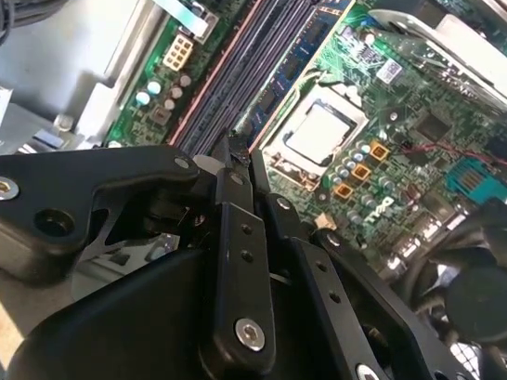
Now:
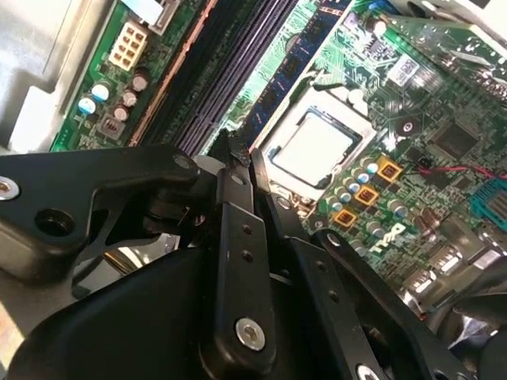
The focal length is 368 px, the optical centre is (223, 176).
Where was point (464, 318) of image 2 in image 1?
[438, 267]
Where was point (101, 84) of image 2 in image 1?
[154, 81]
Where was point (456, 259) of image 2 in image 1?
[436, 227]
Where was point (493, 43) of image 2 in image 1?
[443, 52]
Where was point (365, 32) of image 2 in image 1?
[359, 42]
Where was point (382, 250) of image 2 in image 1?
[374, 220]
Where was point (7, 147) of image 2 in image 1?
[74, 131]
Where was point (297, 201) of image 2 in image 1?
[305, 176]
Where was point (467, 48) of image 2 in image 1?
[429, 55]
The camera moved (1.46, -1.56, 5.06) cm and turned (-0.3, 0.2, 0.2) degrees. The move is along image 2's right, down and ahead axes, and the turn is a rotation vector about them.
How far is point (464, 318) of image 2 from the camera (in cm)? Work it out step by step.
Match in image 1: (438, 267)
Lens distortion: small
Corrected for the turn = (438, 267) rotated by (0.3, -0.2, -0.2) degrees = (436, 264)
Disparity in y = 264 - 318 = -54 px
Pixels from centre = 264 - 176 = 88 px
Depth = (focal length * move down - pixels from centre * move ahead) / disparity = (368 * (-1.56) - 88 * 5.06) / (-54) = (-574.08 - 445.28) / (-54) = -1019.36 / (-54) = 18.9 cm
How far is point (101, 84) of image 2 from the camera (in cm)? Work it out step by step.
Match in image 1: (154, 81)
Lens distortion: small
Corrected for the turn = (154, 81) rotated by (0.3, -0.2, -0.2) degrees = (152, 79)
Disparity in x = 152 - 101 = 51 px
Pixels from centre = 152 - 223 = -71 px
Depth = (focal length * move right - pixels from centre * move ahead) / disparity = (368 * 1.46 - (-71) * 5.06) / 51 = (537.28 - (-359.26)) / 51 = 896.54 / 51 = 17.6 cm
